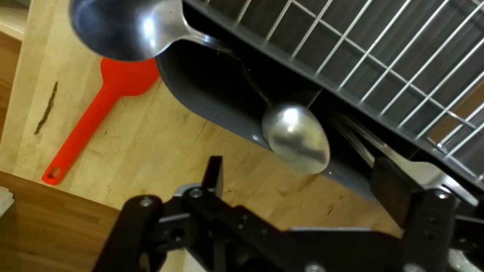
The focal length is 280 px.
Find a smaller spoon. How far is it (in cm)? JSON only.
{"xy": [297, 139], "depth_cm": 16.8}
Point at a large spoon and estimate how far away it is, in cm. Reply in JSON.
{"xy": [128, 30], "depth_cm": 11.5}
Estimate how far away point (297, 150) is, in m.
0.170
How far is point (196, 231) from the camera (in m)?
0.117
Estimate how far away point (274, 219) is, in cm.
44.4
